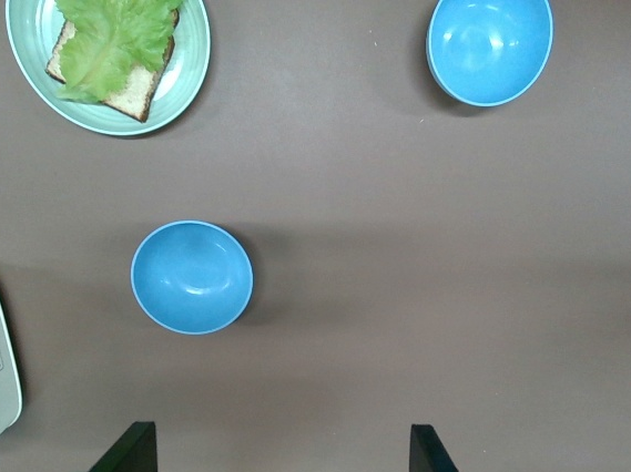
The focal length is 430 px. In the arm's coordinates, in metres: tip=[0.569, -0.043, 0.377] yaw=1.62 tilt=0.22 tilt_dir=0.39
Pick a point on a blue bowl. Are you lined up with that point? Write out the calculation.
Blue bowl: pixel (192, 270)
Going straight down, the gripper lands at: (280, 231)
Gap right in the picture ≈ -0.110 m
Gap up in the picture ≈ -0.044 m
Picture right, in the arm's axes = (cos(yaw), sin(yaw)) = (cos(1.62), sin(1.62)) = (-0.049, 0.999)
Picture up, in the arm's axes = (-sin(yaw), cos(yaw)) = (-0.999, -0.049)
Move = gap right * picture right + gap up * picture up = -0.110 * (-0.049, 0.999) + (-0.044) * (-0.999, -0.049) = (0.049, -0.108) m
Target = tip + move = (0.569, -0.043) + (0.049, -0.108) = (0.618, -0.151) m
Length of the move = sqrt(0.049^2 + (-0.108)^2) = 0.119 m
Lined up (within 0.02 m)? 0.119 >= 0.02, so no
